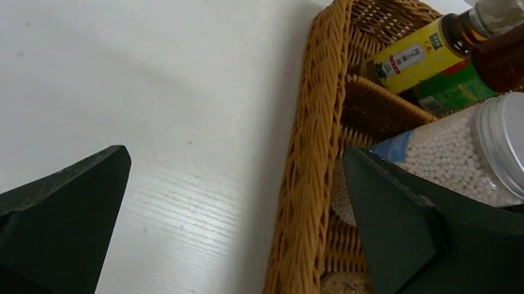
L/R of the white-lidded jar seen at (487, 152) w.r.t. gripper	right
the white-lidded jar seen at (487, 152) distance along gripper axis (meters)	0.020
